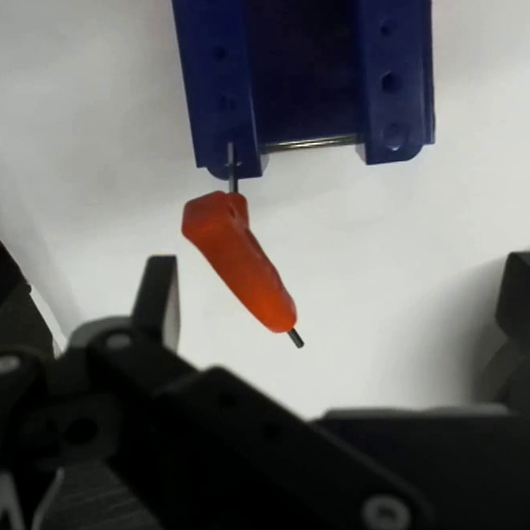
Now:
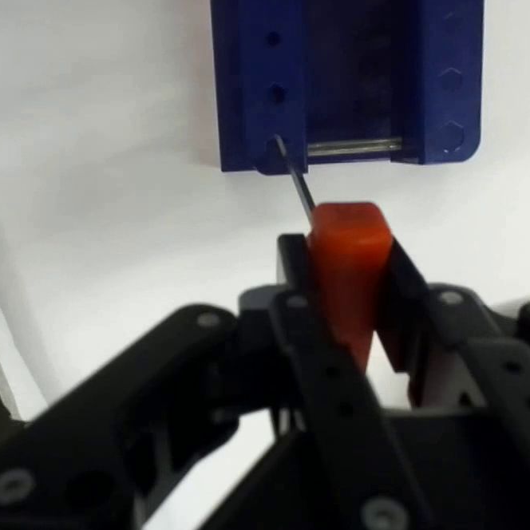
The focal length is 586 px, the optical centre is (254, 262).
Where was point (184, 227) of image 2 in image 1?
hidden
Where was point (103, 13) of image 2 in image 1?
[95, 17]
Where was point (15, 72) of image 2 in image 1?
[25, 85]
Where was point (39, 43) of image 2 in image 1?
[42, 55]
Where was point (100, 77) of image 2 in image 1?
[101, 79]
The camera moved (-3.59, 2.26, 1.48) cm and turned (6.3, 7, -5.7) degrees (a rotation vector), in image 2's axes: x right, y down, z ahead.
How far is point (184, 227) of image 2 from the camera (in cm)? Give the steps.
Match in image 1: hidden, so can't triangulate
Depth ≈ 33.9 cm
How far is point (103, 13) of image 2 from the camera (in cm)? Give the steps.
Match in image 1: (95, 17)
Lens distortion: small
With the camera's turn undone = (95, 17) rotated by (-6.3, -7, 5.7) degrees = (46, 64)
Disparity in x = 46 - 103 = -57 px
Pixels from centre = 46 - 254 = -208 px
Depth = (focal length × move right - pixels from centre × move ahead) / disparity = (586 × (-3.59) - (-208) × 1.48) / (-57) = (-2103.74 - (-307.84)) / (-57) = -1795.9 / (-57) = 31.5 cm
